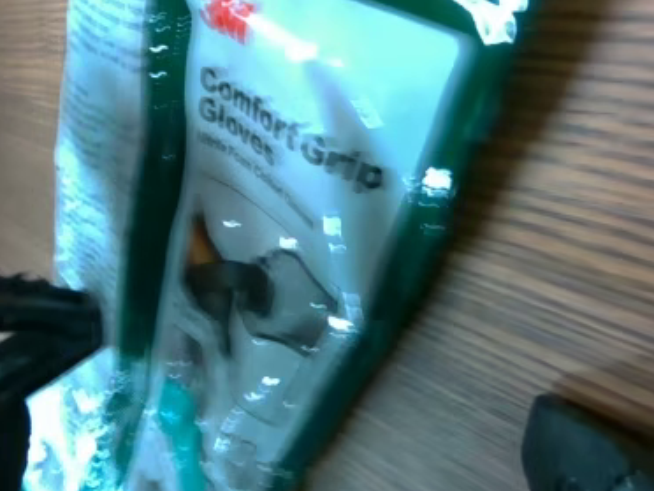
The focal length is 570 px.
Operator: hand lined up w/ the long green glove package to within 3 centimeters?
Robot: No.
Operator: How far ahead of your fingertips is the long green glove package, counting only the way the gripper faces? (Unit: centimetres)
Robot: 3.5 centimeters.
